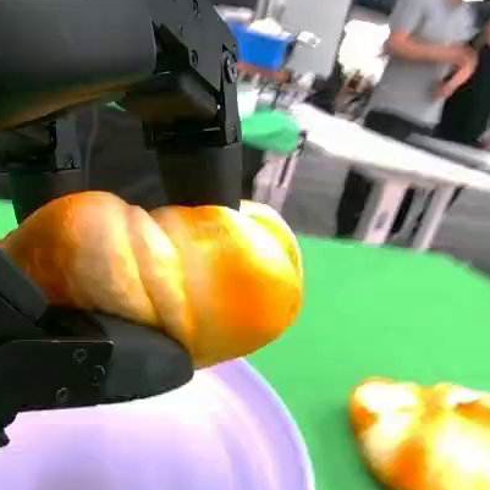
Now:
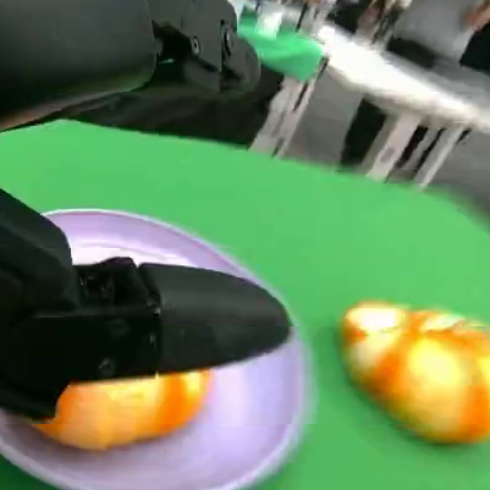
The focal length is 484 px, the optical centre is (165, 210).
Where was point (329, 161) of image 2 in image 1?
[323, 233]
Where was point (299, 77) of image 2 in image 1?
[281, 152]
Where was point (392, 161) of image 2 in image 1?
[386, 228]
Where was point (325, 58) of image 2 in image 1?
[303, 133]
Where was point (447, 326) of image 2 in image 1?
[474, 398]
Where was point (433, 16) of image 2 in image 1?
[402, 91]
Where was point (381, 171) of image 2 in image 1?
[377, 237]
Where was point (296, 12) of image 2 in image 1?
[270, 96]
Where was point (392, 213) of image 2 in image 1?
[392, 276]
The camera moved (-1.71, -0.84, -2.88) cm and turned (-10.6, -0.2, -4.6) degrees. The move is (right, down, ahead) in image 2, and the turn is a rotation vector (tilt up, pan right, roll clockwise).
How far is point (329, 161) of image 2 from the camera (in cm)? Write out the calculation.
Same point in image 1: (323, 233)
Lens distortion: small
Corrected for the turn = (323, 233) rotated by (10.6, 0.2, 4.6) degrees = (327, 156)
Disparity in y = 156 − 161 = -5 px, too small to triangulate
Estimated depth ≈ 273.8 cm
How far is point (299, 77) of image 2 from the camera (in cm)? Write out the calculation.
Same point in image 1: (281, 152)
Lens distortion: small
Corrected for the turn = (281, 152) rotated by (10.6, 0.2, 4.6) degrees = (295, 68)
Disparity in y = 68 − 77 = -9 px, too small to triangulate
Estimated depth ≈ 102.7 cm
